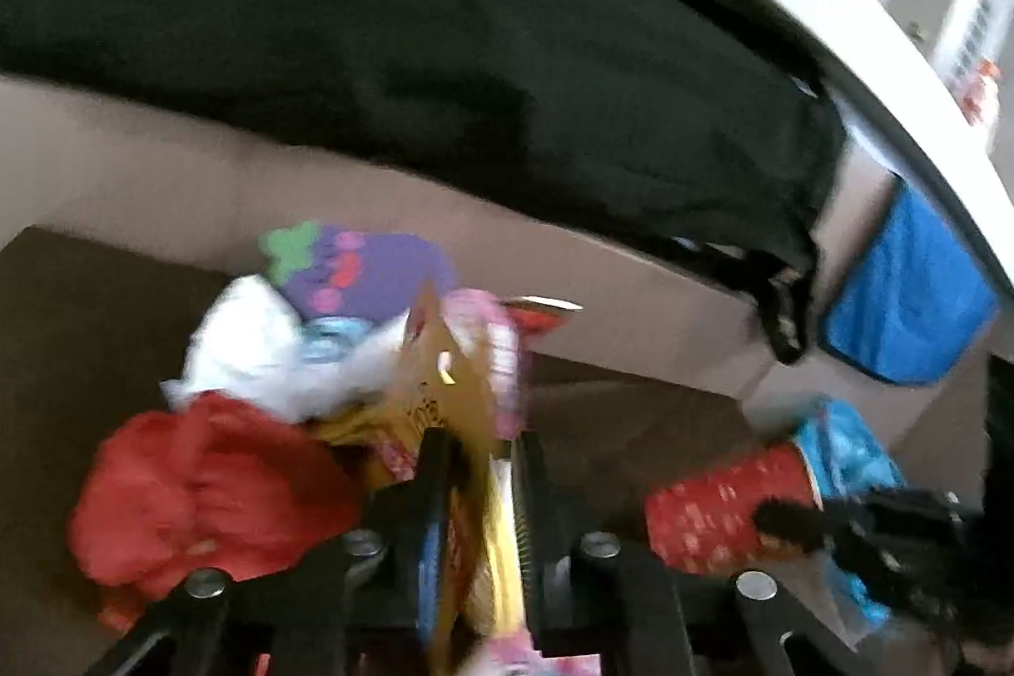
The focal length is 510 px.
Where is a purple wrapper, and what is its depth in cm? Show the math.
Position in the image: (369, 263)
Edges: (267, 268), (457, 285)
Size in the image = √((457 − 267)² + (285 − 268)²) = 191 px
True size ≈ 10.8 cm
Distance = focal length × true size ÷ size in the image = 510 × 10.8 ÷ 191 = 28.8 cm
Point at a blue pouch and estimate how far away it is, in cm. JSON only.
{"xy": [910, 288], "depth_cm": 35.5}
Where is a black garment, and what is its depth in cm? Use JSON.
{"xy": [352, 22], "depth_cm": 21.1}
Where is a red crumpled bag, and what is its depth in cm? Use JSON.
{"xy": [202, 496], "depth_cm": 13.0}
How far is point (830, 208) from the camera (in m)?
0.315
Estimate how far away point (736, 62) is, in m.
0.250
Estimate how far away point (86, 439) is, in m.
0.175
